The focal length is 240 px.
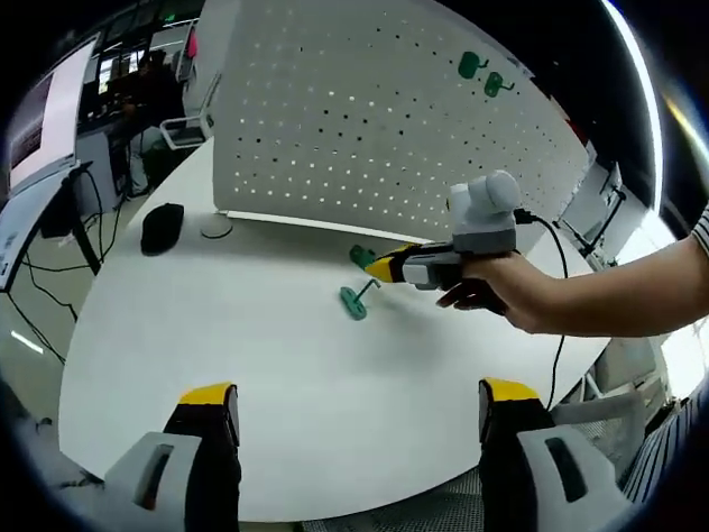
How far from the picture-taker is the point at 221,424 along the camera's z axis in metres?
0.06

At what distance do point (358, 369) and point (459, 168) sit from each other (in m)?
0.32

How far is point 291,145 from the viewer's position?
0.27m

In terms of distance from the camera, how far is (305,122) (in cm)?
25.5

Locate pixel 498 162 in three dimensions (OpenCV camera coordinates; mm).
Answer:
(244, -179, 323)

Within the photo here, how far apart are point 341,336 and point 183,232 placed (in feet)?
0.89

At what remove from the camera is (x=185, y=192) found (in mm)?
345

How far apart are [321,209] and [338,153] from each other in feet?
0.30

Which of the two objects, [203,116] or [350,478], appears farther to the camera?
[203,116]

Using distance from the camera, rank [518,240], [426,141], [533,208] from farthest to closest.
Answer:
[518,240]
[533,208]
[426,141]

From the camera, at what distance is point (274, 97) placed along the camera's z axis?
0.22 meters

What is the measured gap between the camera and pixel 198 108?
1.20 metres

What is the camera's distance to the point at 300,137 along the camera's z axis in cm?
26.9

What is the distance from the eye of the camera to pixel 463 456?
172 mm

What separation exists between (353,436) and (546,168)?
0.55 m

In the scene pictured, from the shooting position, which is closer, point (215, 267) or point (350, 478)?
point (350, 478)

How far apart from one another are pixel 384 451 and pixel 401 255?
21.4cm

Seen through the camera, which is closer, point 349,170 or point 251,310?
point 251,310

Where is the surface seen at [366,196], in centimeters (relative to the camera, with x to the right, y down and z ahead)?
(1.8, -10.5, 35.0)

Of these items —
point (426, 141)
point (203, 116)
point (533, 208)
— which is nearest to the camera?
point (426, 141)

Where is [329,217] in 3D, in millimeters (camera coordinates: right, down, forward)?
(-40, -77, 367)

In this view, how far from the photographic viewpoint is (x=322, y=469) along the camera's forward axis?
0.471ft

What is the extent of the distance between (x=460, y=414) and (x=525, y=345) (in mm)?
216
